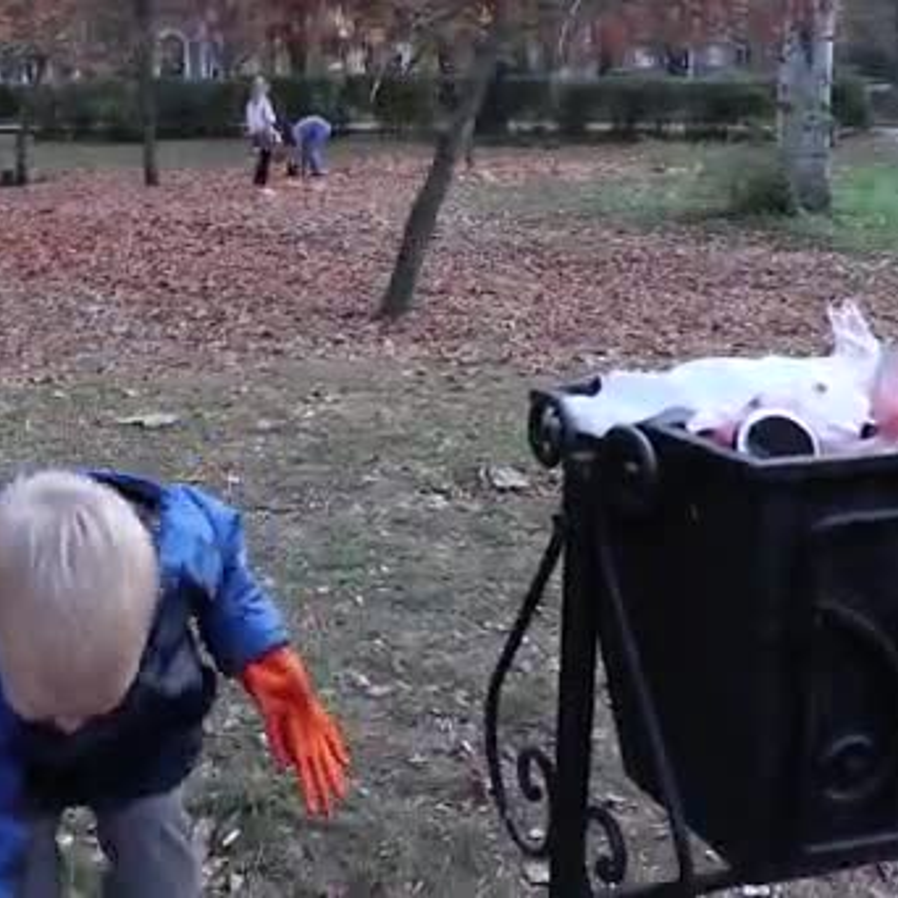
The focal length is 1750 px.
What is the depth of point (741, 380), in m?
2.12
